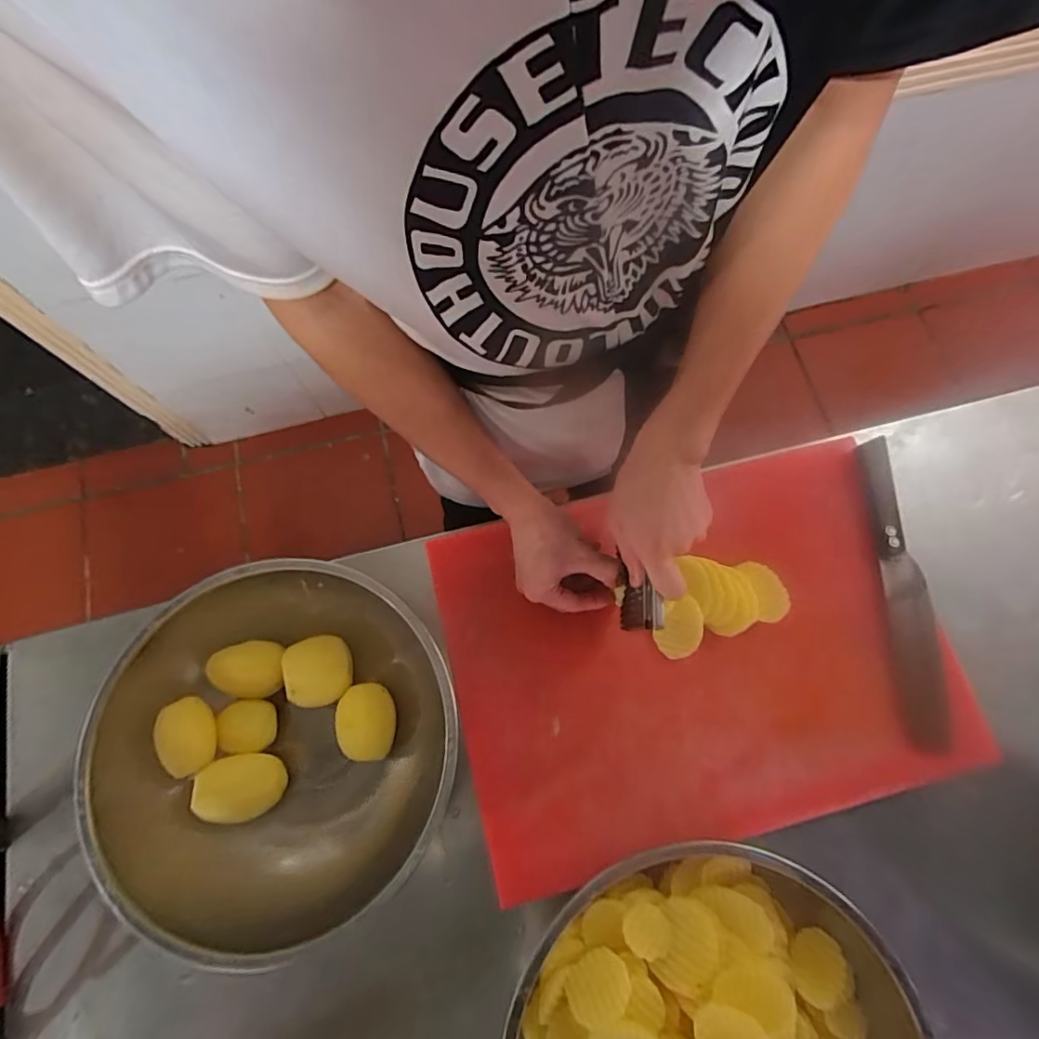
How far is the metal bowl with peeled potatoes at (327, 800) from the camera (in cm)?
49.2
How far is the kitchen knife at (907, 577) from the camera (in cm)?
55.5
